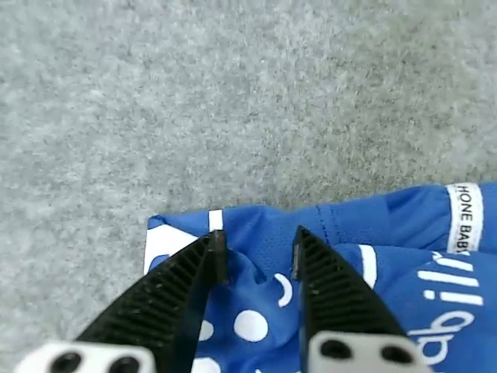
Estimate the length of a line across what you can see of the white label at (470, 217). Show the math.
True size: about 1.1 cm
Endpoints: (451, 218), (483, 217)
Apparent size = sqrt((483 - 451)^2 + (218 - 217)^2) = 32 px
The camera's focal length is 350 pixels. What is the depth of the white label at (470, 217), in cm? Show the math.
Depth = focal length * true size / apparent size = 350 * 1.1 / 32 = 12.0 cm
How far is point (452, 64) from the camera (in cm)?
14.7
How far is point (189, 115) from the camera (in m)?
0.14
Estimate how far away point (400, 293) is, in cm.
12.0
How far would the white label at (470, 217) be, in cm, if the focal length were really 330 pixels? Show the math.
Depth = focal length * true size / apparent size = 330 * 1.1 / 32 = 11.3 cm
